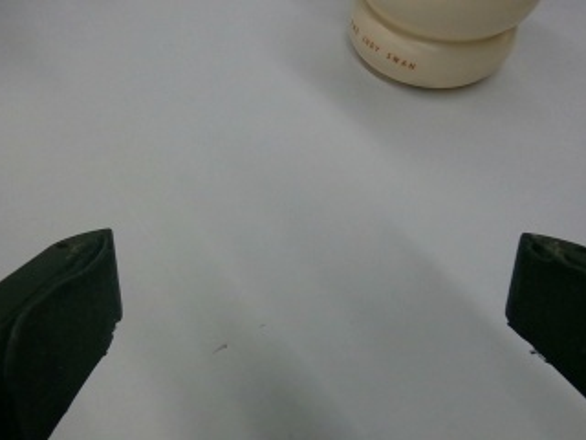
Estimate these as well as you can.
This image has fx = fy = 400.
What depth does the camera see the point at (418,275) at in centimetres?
The distance from the camera to the point at (418,275) comes out to 18.2 centimeters.
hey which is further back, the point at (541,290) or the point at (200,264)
When the point at (541,290) and the point at (200,264) are compared by camera distance, the farther is the point at (200,264).
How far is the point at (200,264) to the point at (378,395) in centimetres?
The distance separating the point at (200,264) and the point at (378,395) is roughly 9.2 centimeters.
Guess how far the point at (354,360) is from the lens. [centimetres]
The camera depth at the point at (354,360) is 16.0 centimeters.
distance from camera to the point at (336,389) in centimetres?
The distance from the camera to the point at (336,389) comes out to 15.4 centimeters.
